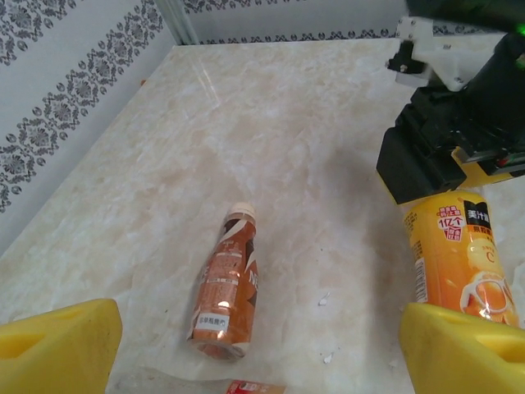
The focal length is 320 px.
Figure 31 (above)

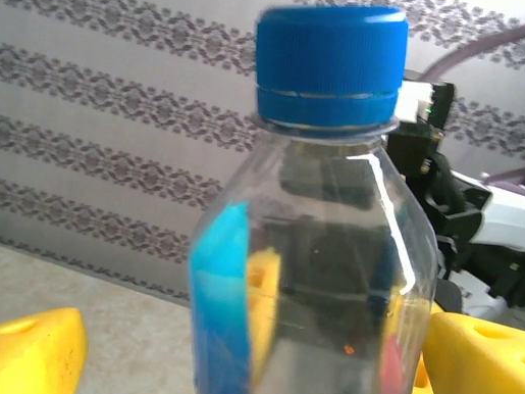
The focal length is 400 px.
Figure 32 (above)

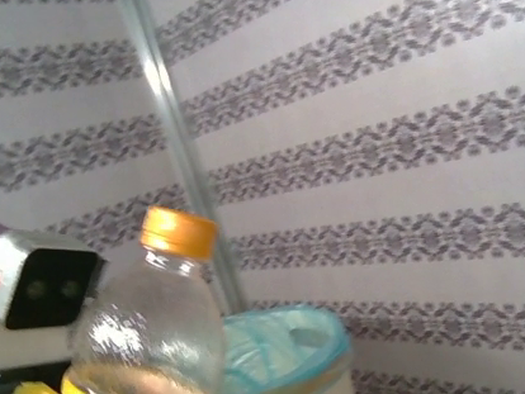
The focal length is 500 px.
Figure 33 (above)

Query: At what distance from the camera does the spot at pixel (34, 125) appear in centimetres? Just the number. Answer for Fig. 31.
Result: 52.0
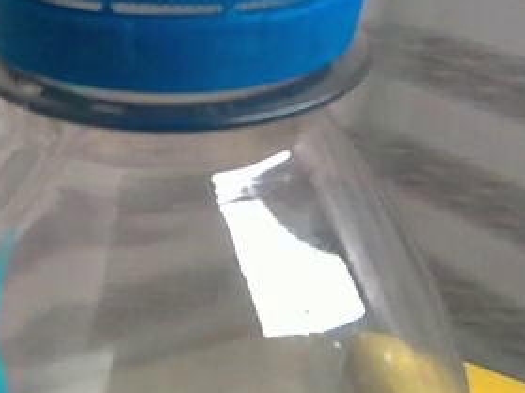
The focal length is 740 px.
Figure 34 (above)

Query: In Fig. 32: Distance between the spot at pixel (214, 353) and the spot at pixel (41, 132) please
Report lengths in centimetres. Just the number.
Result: 79.8
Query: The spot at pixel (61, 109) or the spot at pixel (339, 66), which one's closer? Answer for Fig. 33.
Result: spot at pixel (339, 66)
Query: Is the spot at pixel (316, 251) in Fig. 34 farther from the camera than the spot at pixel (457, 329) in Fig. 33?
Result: nope
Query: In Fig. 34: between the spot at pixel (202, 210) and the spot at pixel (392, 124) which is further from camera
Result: spot at pixel (392, 124)
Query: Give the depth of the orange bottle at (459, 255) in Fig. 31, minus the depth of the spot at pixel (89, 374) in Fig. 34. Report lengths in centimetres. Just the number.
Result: 14.8
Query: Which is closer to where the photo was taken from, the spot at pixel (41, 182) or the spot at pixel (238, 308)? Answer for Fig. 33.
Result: spot at pixel (41, 182)
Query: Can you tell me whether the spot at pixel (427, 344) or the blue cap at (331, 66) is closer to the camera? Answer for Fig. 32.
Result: blue cap at (331, 66)
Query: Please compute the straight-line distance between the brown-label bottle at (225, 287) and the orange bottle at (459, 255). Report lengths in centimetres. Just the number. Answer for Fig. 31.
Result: 18.7
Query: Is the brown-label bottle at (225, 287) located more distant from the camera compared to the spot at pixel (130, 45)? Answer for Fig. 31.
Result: nope
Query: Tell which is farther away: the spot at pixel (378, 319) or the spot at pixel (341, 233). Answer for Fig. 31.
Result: spot at pixel (341, 233)
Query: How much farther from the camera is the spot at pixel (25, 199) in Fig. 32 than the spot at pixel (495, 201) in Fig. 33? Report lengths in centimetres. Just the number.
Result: 20.7
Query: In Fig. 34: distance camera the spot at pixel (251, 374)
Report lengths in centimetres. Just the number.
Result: 7.6
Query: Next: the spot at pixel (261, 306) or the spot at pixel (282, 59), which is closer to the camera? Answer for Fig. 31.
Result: spot at pixel (261, 306)
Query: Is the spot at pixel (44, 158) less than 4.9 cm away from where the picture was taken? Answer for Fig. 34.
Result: nope
